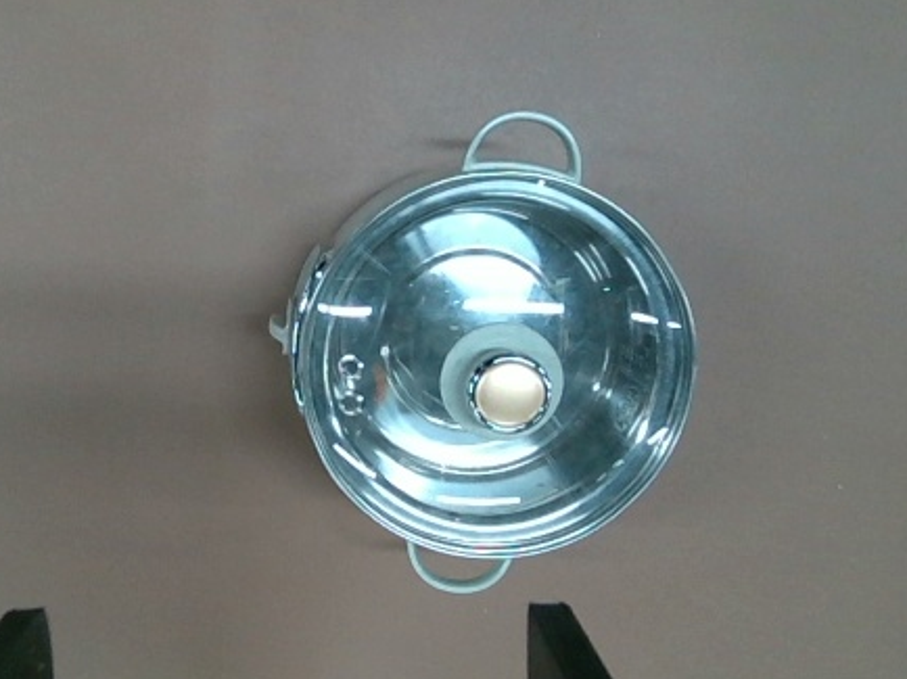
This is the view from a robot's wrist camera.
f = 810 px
<question>The pot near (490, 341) on the left side of the tool? Format: JSON</question>
<answer>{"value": false}</answer>
<question>Would the hand remain short of the pot following a 40 centimeters forward move along its axis? Format: JSON</question>
<answer>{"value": false}</answer>
<question>What is the up/down distance the TCP must travel in the tool frame to align with the pot? (in centimetres) Format: JSON Use signs: + is down.</question>
<answer>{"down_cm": -1.6}</answer>
